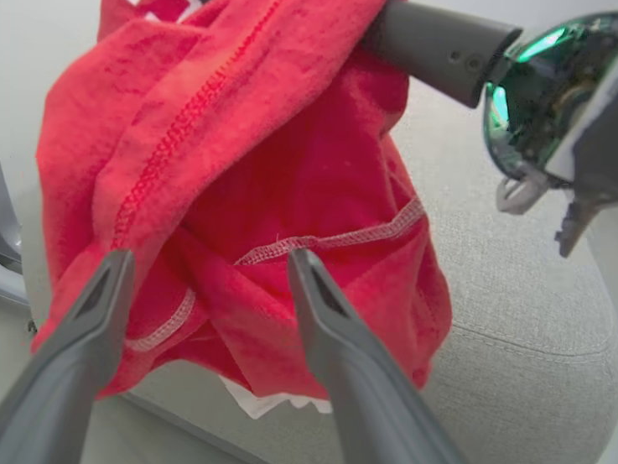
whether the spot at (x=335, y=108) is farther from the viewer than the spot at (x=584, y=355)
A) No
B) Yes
A
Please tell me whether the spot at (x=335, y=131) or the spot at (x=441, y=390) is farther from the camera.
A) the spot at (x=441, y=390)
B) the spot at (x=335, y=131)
A
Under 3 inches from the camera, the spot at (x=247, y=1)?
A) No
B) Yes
A
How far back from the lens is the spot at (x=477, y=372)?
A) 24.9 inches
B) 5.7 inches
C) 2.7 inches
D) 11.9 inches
D
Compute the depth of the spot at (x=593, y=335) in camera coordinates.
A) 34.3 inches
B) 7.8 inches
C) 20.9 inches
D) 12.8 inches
D
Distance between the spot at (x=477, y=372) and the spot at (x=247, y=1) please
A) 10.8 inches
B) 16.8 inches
A
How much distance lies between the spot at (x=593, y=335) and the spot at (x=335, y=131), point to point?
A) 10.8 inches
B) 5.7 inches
A
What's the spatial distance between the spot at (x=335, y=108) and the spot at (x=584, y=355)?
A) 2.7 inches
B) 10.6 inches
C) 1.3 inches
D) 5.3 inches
B
